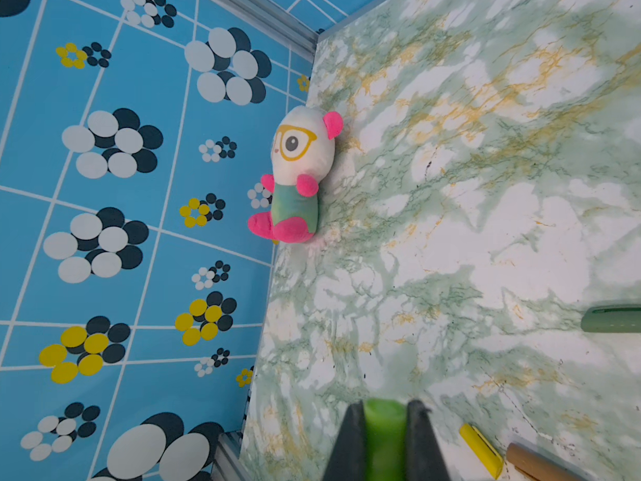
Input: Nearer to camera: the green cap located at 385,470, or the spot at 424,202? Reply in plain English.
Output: The green cap located at 385,470 is the nearer one.
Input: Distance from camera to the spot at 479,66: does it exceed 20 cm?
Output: Yes.
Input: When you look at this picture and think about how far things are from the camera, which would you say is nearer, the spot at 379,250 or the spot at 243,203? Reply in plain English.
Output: Closer: the spot at 379,250
